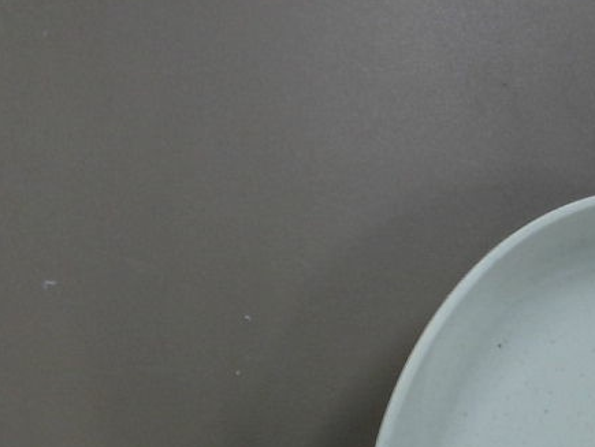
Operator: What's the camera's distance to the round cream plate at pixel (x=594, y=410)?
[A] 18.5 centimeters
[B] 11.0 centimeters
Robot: [A] 18.5 centimeters
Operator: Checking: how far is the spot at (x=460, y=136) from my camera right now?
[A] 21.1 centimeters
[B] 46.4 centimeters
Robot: [A] 21.1 centimeters
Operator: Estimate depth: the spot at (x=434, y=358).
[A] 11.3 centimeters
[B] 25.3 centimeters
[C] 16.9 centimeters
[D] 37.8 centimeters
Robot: [C] 16.9 centimeters
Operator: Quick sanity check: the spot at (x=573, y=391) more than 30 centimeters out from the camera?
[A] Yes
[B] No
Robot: [B] No
